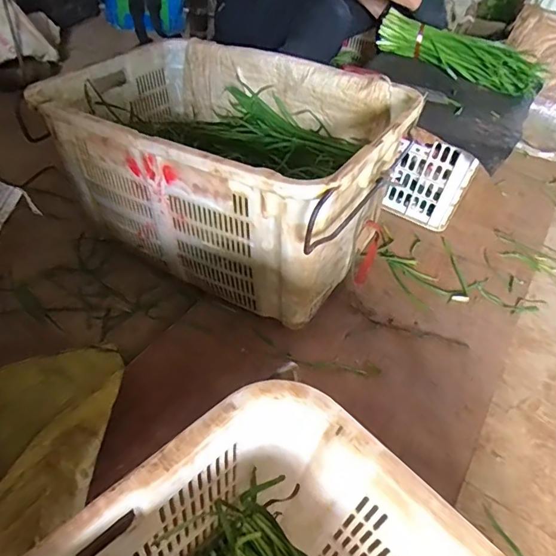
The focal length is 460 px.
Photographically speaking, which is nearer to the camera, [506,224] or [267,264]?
[267,264]

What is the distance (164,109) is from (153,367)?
680 mm

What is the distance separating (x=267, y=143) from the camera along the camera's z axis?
104.4 cm

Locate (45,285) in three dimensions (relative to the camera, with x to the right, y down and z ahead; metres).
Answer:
(-0.517, 0.017, 1.015)

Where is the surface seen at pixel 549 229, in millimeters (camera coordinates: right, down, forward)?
(763, -137, 1286)

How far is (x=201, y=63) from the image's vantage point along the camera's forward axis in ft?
3.680

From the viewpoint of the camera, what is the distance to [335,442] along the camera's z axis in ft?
1.369

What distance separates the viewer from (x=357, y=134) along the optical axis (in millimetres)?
1022

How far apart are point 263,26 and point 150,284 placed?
28.12 inches

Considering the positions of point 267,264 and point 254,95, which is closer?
point 267,264

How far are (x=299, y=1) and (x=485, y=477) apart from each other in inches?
44.82

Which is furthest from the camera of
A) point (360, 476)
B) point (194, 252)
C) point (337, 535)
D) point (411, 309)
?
point (411, 309)

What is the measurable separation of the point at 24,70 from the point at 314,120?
1043 millimetres

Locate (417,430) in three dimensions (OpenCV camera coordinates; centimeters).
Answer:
(25.2, 27.6, 82.9)

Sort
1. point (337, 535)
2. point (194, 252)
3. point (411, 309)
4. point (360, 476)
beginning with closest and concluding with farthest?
point (360, 476)
point (337, 535)
point (194, 252)
point (411, 309)

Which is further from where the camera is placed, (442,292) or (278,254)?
(442,292)

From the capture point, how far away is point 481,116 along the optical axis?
3.521 feet

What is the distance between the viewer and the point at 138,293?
1027 millimetres

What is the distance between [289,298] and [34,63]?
132.4 centimetres

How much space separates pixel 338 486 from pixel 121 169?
2.203ft

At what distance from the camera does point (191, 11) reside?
191.5cm

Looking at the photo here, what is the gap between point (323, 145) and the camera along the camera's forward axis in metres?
1.036

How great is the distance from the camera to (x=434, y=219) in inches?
48.00
